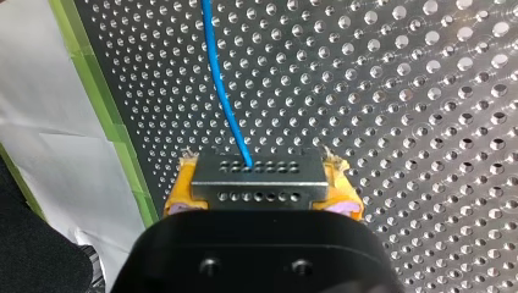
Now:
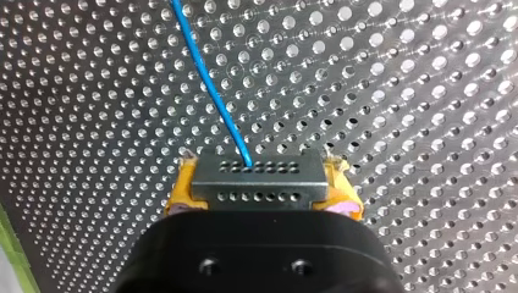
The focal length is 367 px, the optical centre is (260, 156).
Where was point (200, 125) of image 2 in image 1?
[371, 177]
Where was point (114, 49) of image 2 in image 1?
[288, 101]
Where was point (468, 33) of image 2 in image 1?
out of view
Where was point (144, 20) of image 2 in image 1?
[326, 77]
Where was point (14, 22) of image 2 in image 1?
[190, 70]
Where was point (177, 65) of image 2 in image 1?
[354, 120]
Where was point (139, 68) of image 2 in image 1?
[312, 120]
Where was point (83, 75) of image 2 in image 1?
[253, 121]
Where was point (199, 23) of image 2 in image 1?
[388, 84]
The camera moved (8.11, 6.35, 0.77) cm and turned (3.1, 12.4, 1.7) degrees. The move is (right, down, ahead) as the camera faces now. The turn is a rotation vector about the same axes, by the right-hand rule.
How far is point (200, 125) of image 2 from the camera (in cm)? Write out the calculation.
In image 1: (371, 177)
Lens distortion: small
Corrected for the turn = (371, 177) rotated by (-3.1, -12.4, -1.7) degrees = (290, 194)
Shift in x = 290 - 200 = 90 px
Pixels from centre = 290 - 260 = 30 px
Depth = (focal length × move right - pixels from centre × move ahead) / shift = (367 × 8.11 - 30 × 0.77) / 90 = (2976.37 - 23.1) / 90 = 2953.27 / 90 = 32.8 cm
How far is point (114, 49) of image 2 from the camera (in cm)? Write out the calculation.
In image 1: (288, 101)
Lens distortion: small
Corrected for the turn = (288, 101) rotated by (-3.1, -12.4, -1.7) degrees = (207, 121)
Shift in x = 207 - 114 = 93 px
Pixels from centre = 207 - 260 = -53 px
Depth = (focal length × move right - pixels from centre × move ahead) / shift = (367 × 8.11 - (-53) × 0.77) / 93 = (2976.37 - (-40.81)) / 93 = 3017.18 / 93 = 32.4 cm
